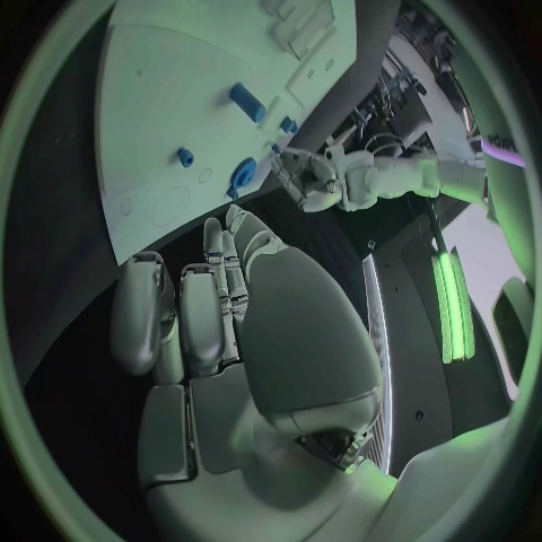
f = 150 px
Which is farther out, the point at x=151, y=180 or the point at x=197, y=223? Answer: the point at x=197, y=223
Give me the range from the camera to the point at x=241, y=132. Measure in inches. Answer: 7.2 in
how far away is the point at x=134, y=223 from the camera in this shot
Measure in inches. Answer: 5.7 in
